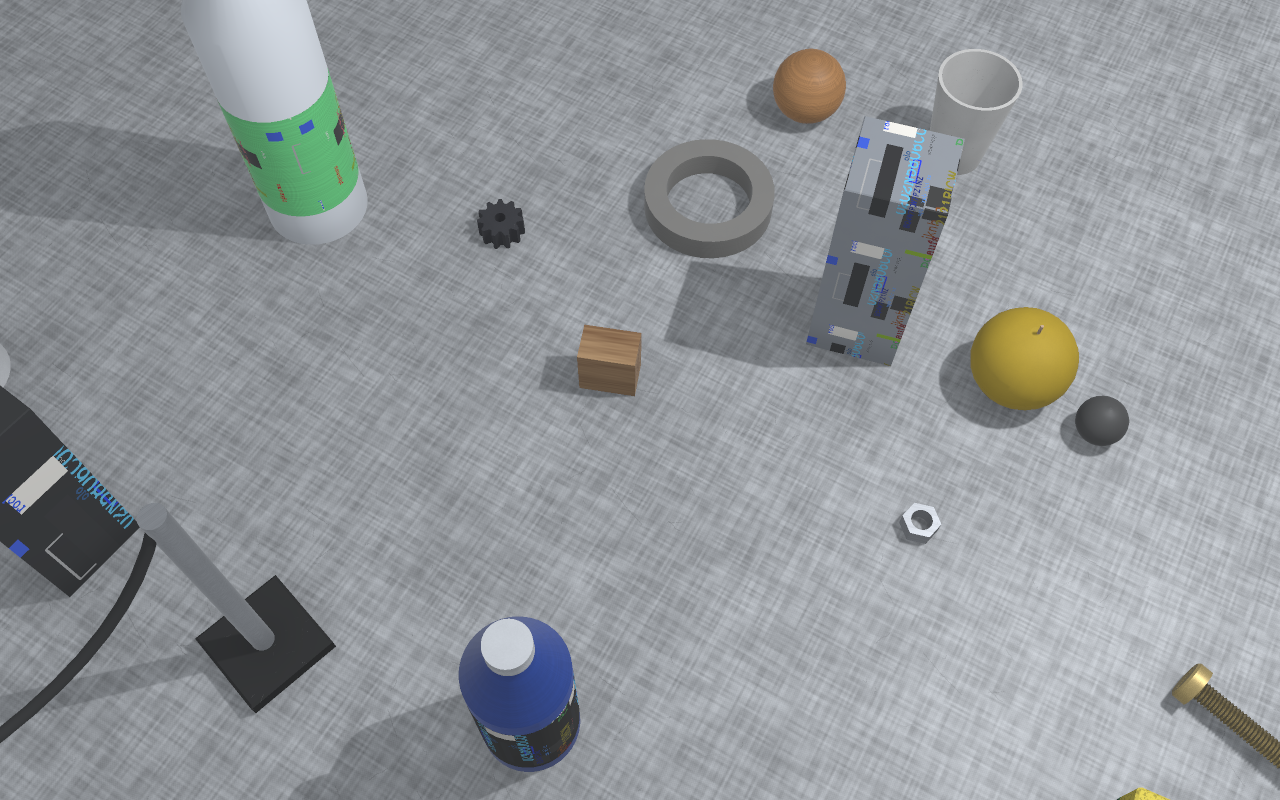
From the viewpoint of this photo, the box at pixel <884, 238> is 83.3 centimeters away.
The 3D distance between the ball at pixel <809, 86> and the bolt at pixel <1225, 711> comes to 60.5 centimeters.
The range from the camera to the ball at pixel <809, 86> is 104.4 centimeters.
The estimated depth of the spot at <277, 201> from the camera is 97.9 centimeters.
